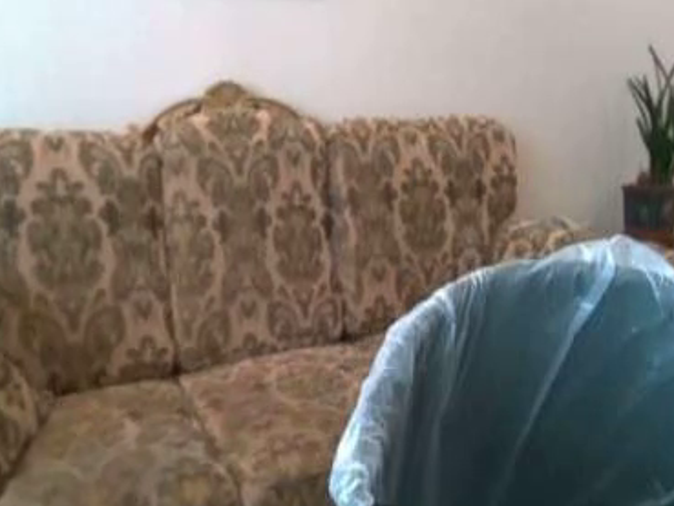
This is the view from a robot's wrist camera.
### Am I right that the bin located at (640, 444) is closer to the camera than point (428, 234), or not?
Yes.

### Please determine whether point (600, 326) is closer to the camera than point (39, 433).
Yes.

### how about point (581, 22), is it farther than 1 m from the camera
Yes.

